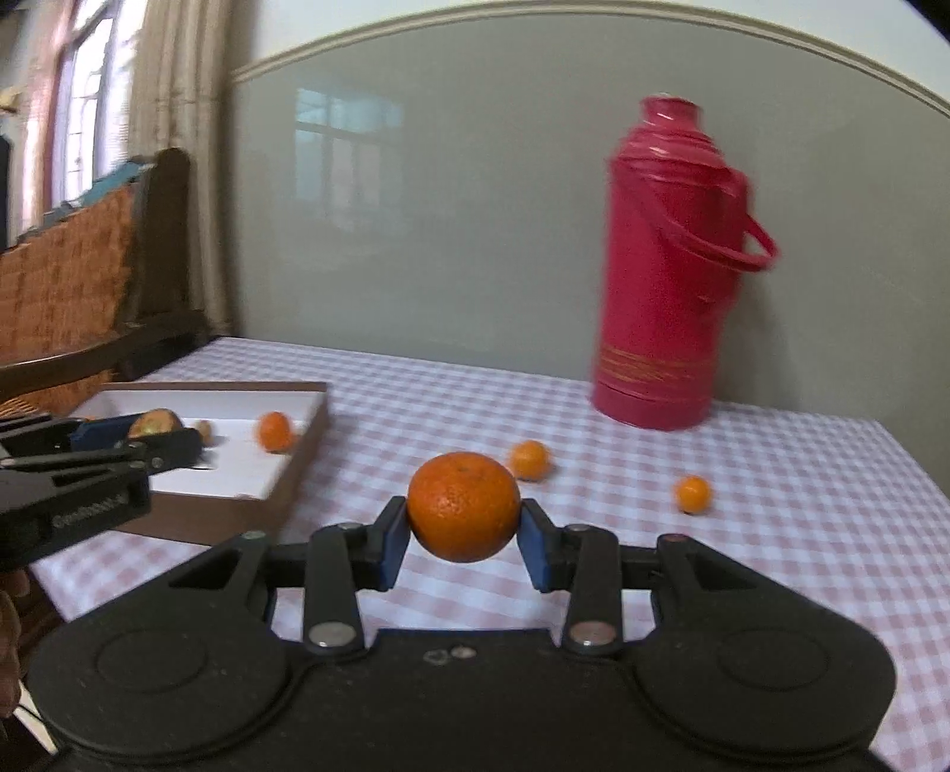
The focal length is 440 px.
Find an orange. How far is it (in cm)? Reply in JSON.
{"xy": [463, 502], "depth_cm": 12.5}
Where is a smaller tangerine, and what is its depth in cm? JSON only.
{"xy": [275, 430], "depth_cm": 38.3}
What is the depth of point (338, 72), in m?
0.559
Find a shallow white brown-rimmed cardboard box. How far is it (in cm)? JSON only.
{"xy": [193, 502], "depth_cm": 25.3}
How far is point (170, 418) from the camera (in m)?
0.190
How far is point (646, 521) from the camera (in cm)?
31.1
